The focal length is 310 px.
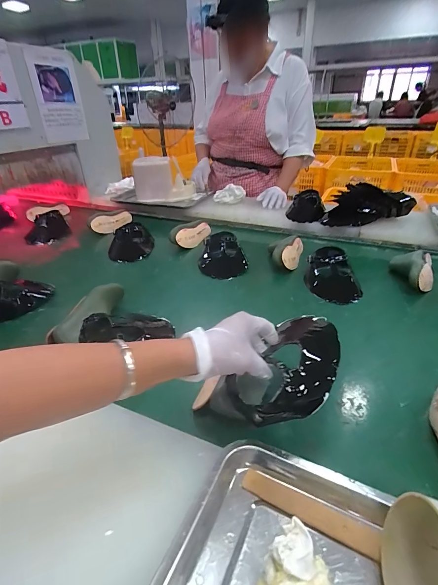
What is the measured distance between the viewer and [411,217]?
0.995 metres

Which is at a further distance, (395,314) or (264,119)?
(264,119)

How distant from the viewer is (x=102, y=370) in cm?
27.4

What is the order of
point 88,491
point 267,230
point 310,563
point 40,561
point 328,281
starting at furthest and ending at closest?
point 267,230
point 328,281
point 88,491
point 40,561
point 310,563

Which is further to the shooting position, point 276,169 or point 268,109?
point 276,169

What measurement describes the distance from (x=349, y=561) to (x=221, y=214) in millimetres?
1105

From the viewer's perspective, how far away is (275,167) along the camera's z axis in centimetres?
128.7

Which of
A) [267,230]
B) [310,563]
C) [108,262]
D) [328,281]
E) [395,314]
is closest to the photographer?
[310,563]

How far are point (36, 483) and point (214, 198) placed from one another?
1.080m

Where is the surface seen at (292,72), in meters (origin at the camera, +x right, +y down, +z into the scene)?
(0.257, -0.769, 1.100)

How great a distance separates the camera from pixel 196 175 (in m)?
1.345

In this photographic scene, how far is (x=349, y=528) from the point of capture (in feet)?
0.976

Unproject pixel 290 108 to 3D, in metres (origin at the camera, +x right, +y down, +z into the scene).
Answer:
(0.264, -0.679, 1.163)

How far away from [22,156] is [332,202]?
1.129m

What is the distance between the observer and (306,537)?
0.843ft

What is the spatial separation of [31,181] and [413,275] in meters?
1.363

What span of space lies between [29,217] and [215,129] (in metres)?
0.850

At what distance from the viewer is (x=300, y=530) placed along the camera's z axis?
265mm

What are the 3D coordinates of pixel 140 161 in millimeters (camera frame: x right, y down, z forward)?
(-301, -503, 1209)

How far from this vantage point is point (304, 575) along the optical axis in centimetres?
24.7

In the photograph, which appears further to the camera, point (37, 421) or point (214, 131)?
point (214, 131)

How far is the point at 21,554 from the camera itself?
11.78 inches

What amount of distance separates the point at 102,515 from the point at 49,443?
12.9 centimetres
